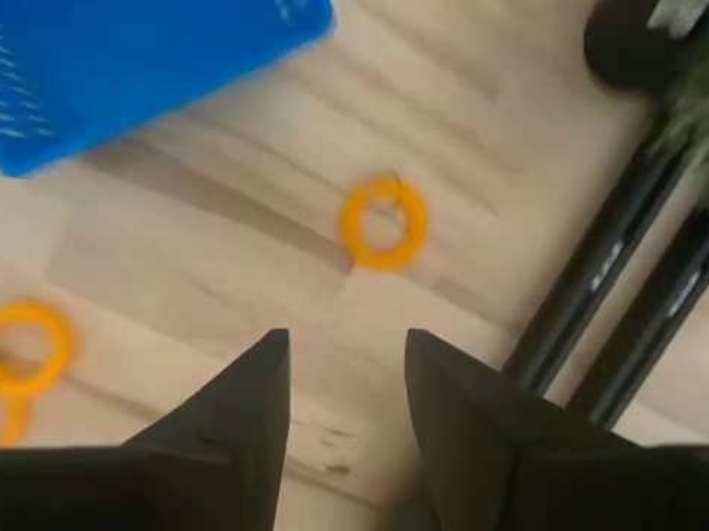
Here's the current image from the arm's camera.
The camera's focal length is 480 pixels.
[request] If the orange keychain @ (387, 189) stays put, which way does the blue slotted plastic basket @ (62, 71) go to reach it, right or left?
[reply] Right
[request] Which vertical direction, in this photo, should the gripper move to put distance between itself and the blue slotted plastic basket @ (62, 71)?
[reply] Down
[request] in the photo, does the orange keychain @ (387, 189) have to go down or up to get to the blue slotted plastic basket @ (62, 71)?
[reply] Up
